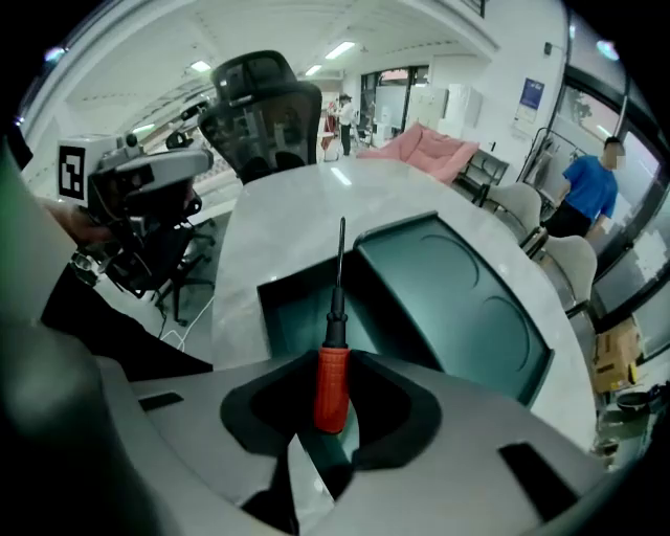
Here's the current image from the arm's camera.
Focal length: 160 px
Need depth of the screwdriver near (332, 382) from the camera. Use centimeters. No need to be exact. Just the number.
9

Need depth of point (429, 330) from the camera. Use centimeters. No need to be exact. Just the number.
12

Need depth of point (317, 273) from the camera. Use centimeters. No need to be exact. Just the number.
20

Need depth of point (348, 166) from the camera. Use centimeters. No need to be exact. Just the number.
50

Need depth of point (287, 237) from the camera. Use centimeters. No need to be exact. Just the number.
29

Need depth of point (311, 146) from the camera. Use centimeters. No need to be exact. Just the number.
58

